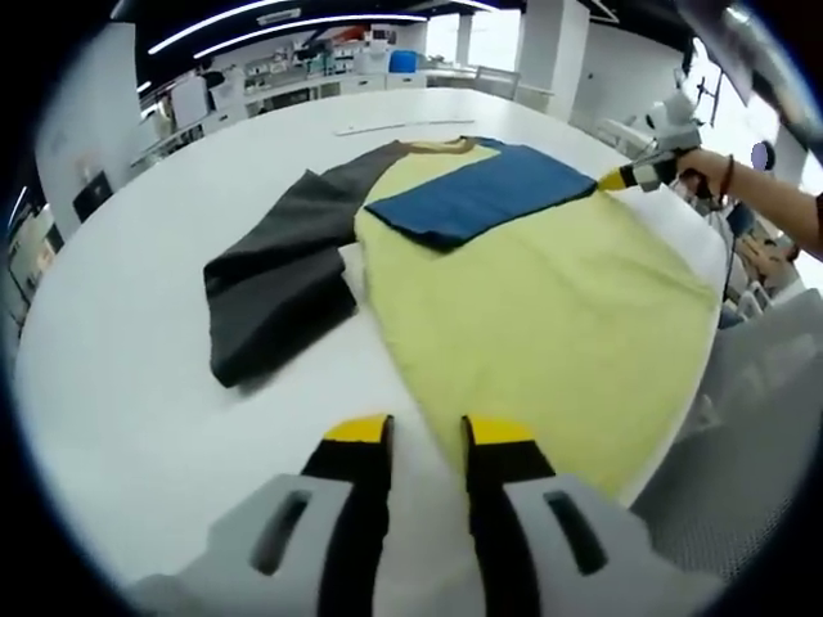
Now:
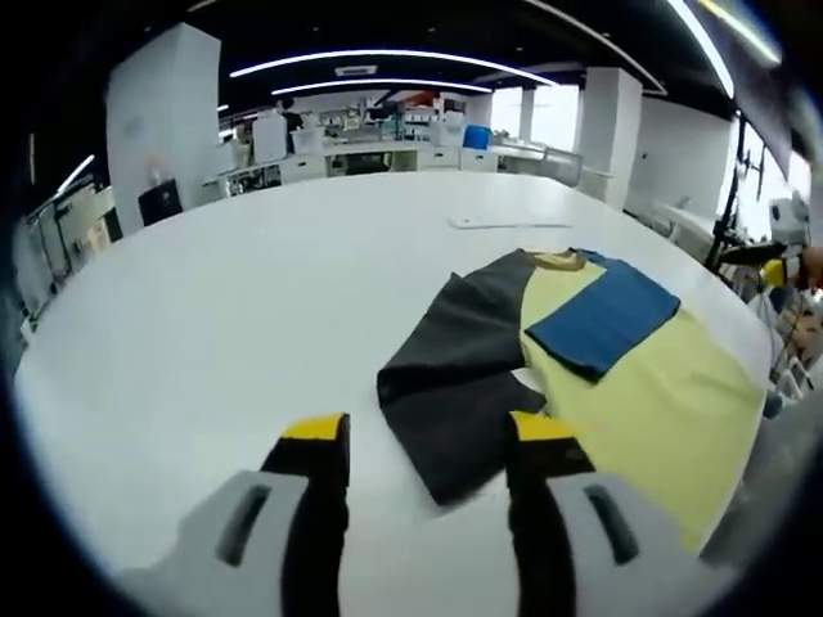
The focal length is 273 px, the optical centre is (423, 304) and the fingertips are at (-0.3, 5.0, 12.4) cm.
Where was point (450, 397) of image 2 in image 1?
[266, 277]
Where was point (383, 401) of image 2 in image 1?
[210, 294]
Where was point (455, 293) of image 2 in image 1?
[305, 188]
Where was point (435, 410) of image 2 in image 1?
[247, 292]
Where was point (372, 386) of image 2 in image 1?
[203, 283]
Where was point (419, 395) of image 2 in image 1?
[242, 282]
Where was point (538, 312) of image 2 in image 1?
[389, 190]
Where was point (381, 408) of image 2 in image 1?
[208, 301]
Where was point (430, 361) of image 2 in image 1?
[253, 249]
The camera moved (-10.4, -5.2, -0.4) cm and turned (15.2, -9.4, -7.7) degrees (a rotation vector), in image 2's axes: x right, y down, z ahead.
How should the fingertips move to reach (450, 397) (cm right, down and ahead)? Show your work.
In image 1: (266, 277)
Lens distortion: too large to triangulate
Depth ≈ 19.1 cm
Right of the camera ≈ 2.0 cm
Down from the camera ≈ 6.8 cm
Offset = (right, down, depth) - fingertips = (2.0, 6.8, 19.1) - (-0.3, 5.0, 12.4) = (2.3, 1.8, 6.7) cm
Between the fingers? no
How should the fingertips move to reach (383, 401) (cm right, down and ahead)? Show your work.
In image 1: (210, 294)
Lens distortion: too large to triangulate
Depth ≈ 18.8 cm
Right of the camera ≈ -2.9 cm
Down from the camera ≈ 7.0 cm
Offset = (right, down, depth) - fingertips = (-2.9, 7.0, 18.8) - (-0.3, 5.0, 12.4) = (-2.6, 2.0, 6.4) cm
Between the fingers? no
